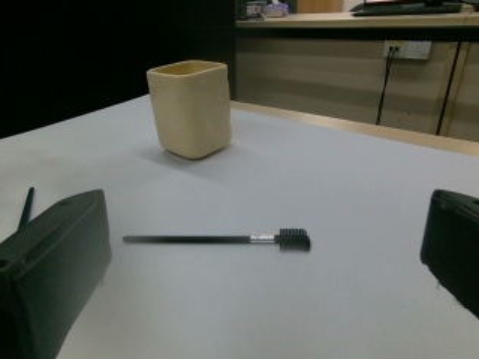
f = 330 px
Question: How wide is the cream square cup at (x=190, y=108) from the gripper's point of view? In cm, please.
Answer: 9.9 cm

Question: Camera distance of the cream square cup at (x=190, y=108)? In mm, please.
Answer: 387 mm

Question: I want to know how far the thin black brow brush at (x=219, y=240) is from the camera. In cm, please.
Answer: 28.1 cm

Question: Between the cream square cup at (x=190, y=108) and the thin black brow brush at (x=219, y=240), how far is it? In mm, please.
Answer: 177 mm

